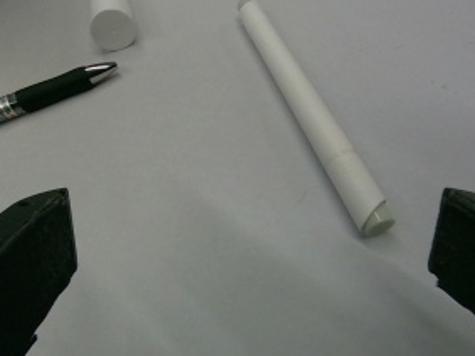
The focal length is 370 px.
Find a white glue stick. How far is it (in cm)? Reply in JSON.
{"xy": [353, 180], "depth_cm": 12.5}
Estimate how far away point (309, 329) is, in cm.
11.2
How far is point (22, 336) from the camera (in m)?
0.067
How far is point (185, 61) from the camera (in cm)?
19.5
